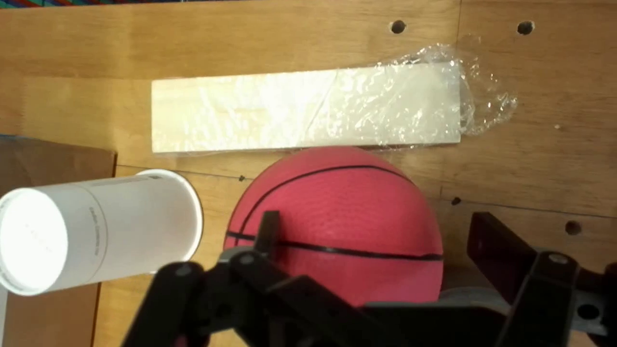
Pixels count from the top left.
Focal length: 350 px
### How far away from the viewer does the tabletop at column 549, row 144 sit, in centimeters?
Approximately 22.4 cm.

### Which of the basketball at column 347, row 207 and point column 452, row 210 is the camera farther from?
Point column 452, row 210.

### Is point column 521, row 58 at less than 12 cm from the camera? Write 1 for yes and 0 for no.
0

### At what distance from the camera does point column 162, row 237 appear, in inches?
Approximately 9.9 in.

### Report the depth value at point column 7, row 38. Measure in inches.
Approximately 13.7 in.

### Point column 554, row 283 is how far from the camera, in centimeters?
Approximately 9.6 cm.

